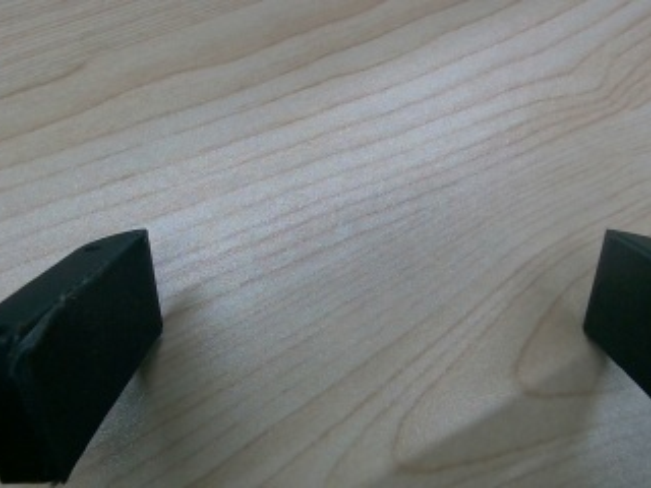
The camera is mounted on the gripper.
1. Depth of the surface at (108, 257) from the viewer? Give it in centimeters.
Roughly 7.5 centimeters.
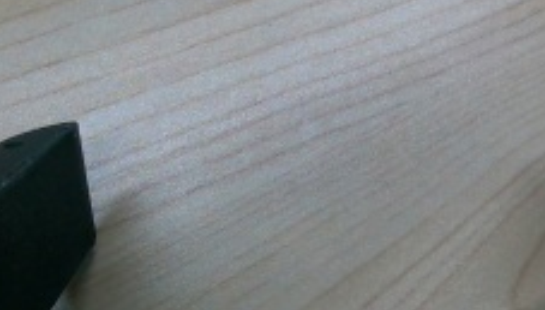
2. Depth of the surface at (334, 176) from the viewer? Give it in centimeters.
Roughly 10.1 centimeters.
